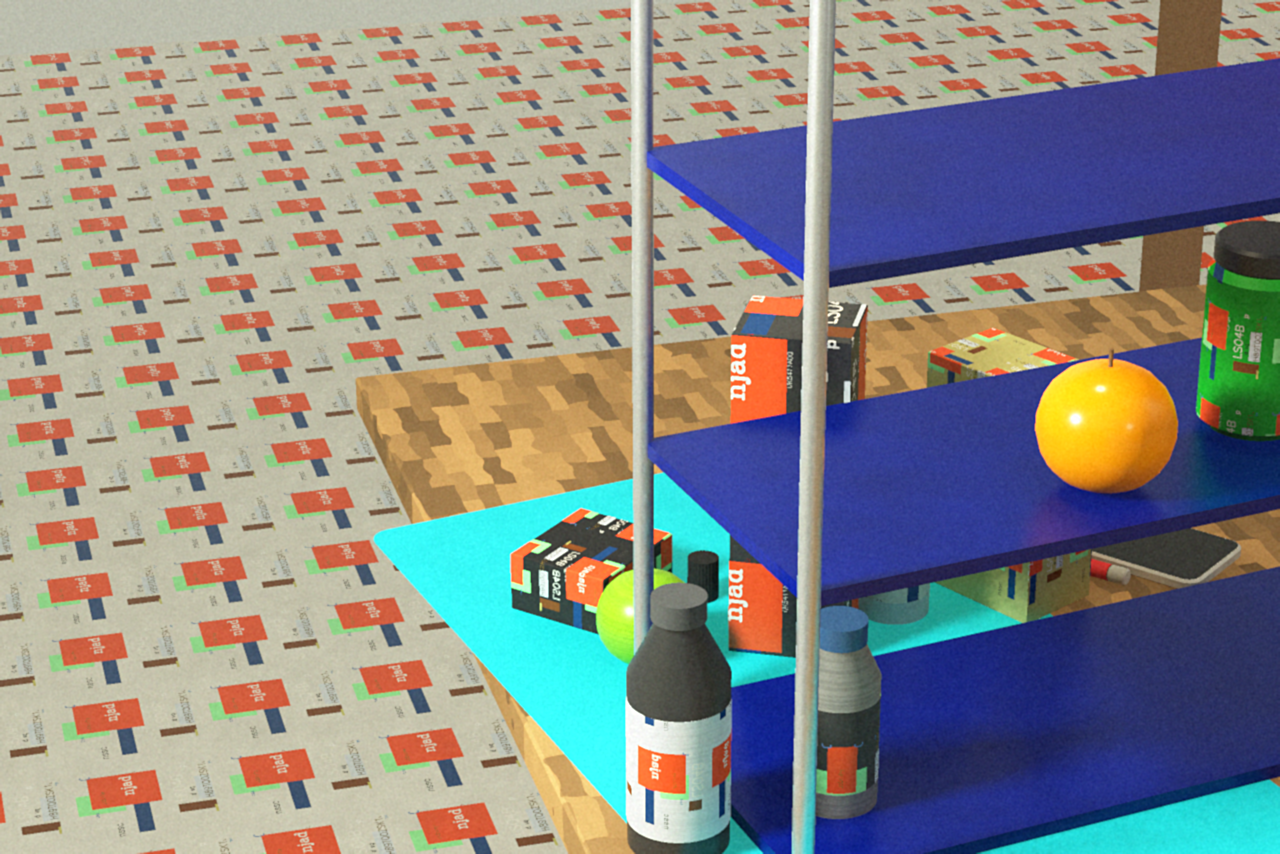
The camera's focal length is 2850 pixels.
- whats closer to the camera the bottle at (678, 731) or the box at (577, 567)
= bottle
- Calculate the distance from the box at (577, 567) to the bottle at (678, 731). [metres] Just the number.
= 0.29
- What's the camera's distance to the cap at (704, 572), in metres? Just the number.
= 1.80
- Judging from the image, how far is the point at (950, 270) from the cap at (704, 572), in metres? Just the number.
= 3.05
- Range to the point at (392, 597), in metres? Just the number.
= 3.71
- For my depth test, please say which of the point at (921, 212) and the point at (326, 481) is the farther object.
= point at (326, 481)
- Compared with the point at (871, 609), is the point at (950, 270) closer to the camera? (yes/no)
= no
